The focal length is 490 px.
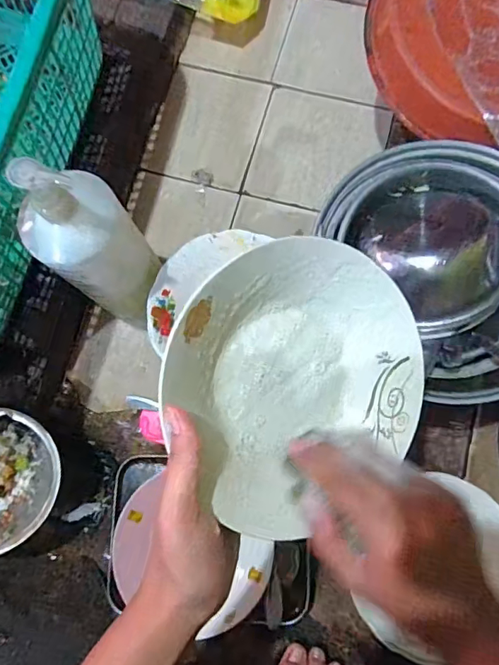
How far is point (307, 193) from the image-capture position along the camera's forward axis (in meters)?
0.76

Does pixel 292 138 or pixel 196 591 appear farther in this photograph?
pixel 292 138

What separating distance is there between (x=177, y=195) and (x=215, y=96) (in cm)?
18.1

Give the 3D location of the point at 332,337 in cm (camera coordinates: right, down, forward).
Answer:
(6.2, 0.3, 36.6)

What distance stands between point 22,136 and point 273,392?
0.38 meters

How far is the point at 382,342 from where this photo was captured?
1.200 feet

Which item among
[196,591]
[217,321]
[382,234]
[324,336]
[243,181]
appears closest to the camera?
[196,591]

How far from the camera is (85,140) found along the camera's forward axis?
0.66m

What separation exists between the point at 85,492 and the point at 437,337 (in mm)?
527

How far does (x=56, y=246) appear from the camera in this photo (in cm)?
50.5

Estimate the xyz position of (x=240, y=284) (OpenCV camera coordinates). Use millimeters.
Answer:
(-6, -30, 312)

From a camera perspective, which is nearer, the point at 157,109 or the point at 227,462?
the point at 227,462

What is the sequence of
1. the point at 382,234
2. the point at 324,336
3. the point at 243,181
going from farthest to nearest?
the point at 243,181 → the point at 382,234 → the point at 324,336

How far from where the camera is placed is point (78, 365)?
715 millimetres

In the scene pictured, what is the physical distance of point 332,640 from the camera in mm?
593

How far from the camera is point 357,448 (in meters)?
0.34

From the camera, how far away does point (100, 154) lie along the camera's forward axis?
67.2cm

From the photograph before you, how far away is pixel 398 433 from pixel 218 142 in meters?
0.58

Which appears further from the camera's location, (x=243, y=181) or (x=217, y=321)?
(x=243, y=181)

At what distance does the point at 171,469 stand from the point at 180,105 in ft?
2.24

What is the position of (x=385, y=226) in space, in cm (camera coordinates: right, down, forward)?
(13.2, -10.3, 47.6)

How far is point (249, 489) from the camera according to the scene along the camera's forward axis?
0.32m

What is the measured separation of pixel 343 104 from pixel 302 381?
59.2 centimetres
